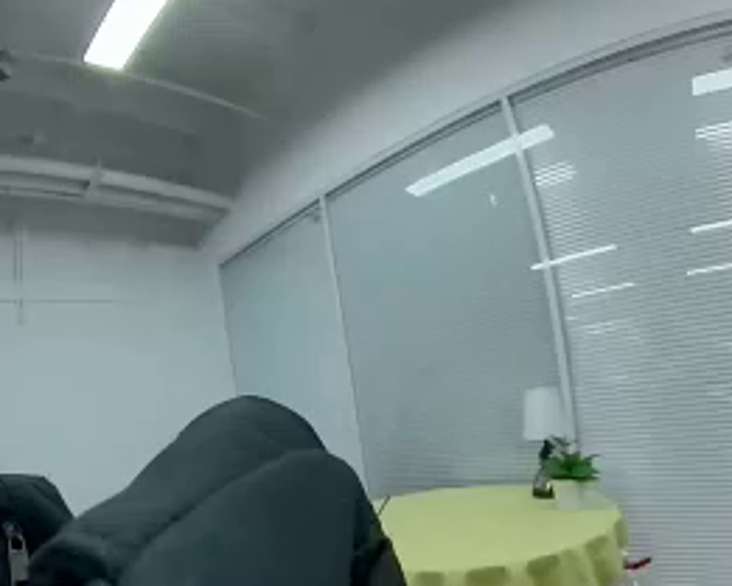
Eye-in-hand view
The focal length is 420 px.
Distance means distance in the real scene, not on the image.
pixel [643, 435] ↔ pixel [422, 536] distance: 1.0 metres
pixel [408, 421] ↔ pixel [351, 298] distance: 0.7 metres
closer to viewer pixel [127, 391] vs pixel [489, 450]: pixel [489, 450]
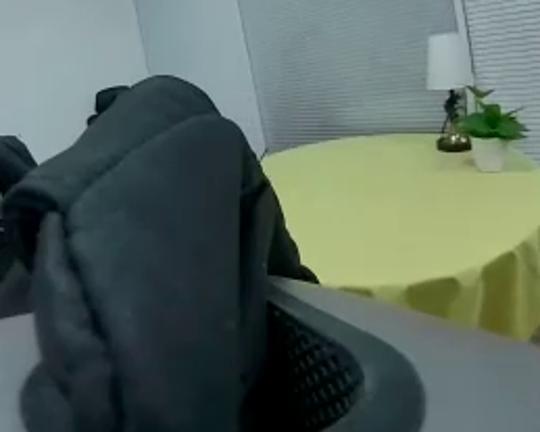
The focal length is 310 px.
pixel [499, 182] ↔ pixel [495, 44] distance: 0.6 metres
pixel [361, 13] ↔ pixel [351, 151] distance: 0.6 metres
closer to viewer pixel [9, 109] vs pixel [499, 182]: pixel [499, 182]
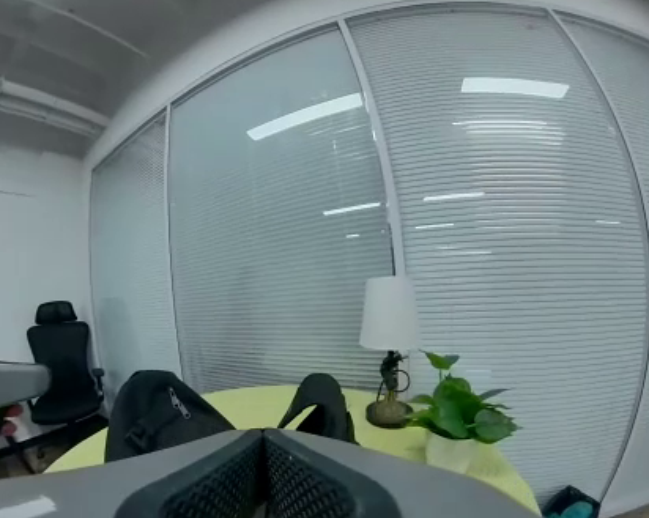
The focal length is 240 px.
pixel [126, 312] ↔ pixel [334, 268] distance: 1.4 metres
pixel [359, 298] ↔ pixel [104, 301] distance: 1.8 metres
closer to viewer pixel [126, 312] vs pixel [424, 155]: pixel [424, 155]
